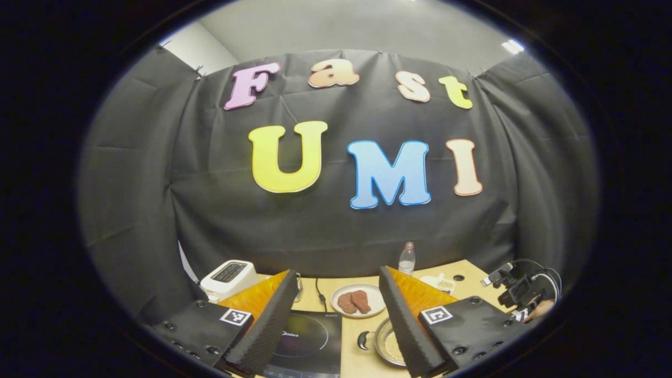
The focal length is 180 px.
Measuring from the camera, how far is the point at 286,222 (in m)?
0.705

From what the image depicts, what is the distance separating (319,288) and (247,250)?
385 mm

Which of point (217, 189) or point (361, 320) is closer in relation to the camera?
point (361, 320)

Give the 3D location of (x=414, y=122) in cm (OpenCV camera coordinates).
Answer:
(36.1, -35.0, 69.6)

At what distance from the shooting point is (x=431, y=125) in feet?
2.274

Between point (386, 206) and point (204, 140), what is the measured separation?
37.45 inches

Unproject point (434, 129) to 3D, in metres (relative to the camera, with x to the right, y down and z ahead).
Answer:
(0.462, -0.319, 0.693)

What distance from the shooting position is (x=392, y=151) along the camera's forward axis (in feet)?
2.318

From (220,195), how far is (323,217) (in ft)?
1.622

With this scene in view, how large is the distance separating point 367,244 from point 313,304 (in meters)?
0.364

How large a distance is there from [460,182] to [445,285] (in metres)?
0.525

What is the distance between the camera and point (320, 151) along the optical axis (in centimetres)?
69.8

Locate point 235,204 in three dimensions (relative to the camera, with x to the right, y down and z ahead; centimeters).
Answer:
(-44.7, 7.4, 69.0)

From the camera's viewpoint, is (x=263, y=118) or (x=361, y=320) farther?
(x=263, y=118)

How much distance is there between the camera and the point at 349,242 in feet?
2.330

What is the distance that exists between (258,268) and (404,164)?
869 mm

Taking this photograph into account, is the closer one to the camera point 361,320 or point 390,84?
point 361,320

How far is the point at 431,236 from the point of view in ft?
2.249

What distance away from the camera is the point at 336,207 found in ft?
2.318

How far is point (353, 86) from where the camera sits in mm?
699

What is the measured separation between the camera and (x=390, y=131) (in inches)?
27.63
